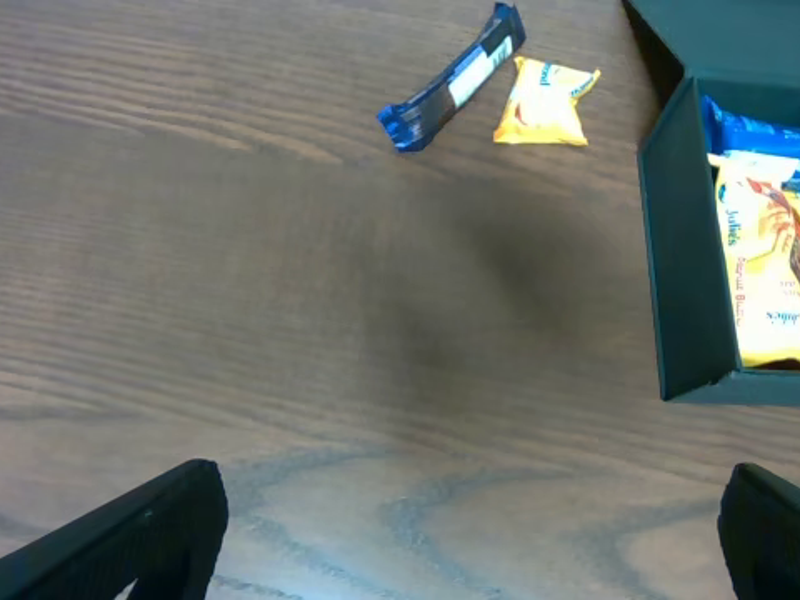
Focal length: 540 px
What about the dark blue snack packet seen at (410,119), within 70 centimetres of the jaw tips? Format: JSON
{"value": true}
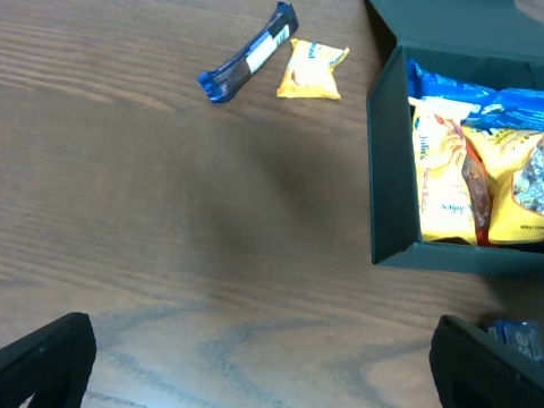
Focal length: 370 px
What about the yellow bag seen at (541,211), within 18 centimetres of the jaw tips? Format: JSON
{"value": false}
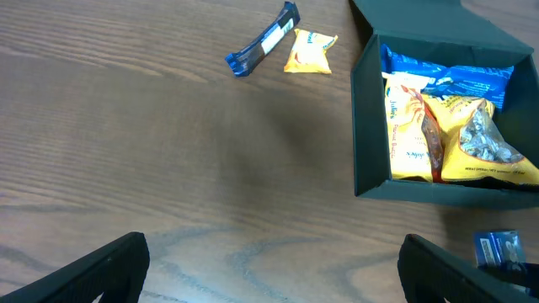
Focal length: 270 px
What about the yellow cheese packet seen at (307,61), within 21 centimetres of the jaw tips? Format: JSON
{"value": false}
